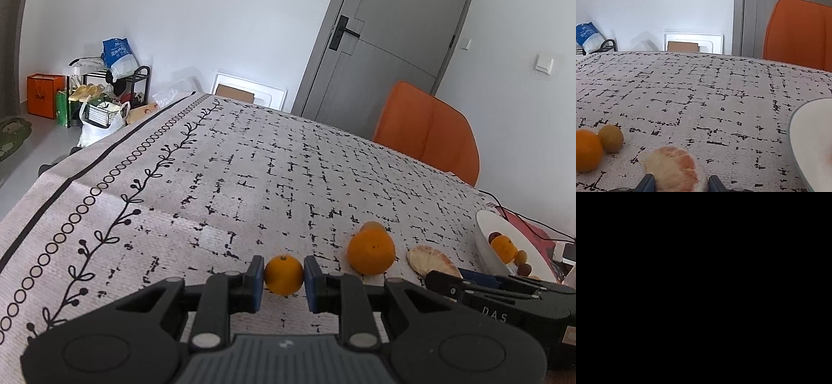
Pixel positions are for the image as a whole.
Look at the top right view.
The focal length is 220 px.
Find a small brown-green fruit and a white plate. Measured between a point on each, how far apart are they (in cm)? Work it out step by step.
Small brown-green fruit: at (610, 138), depth ≈ 19.6 cm
White plate: at (812, 139), depth ≈ 18.1 cm
Gap in the image plane ≈ 18.8 cm
Depth gap = 19.6 − 18.1 = 1.5 cm
Total distance = √(gap in the image plane² + depth gap²) = √(18.8² + 1.5²) = 18.9 cm
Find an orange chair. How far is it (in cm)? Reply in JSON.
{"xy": [823, 42], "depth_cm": 58.0}
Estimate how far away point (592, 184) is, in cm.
17.2
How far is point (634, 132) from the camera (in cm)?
22.9
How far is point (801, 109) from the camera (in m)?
0.191
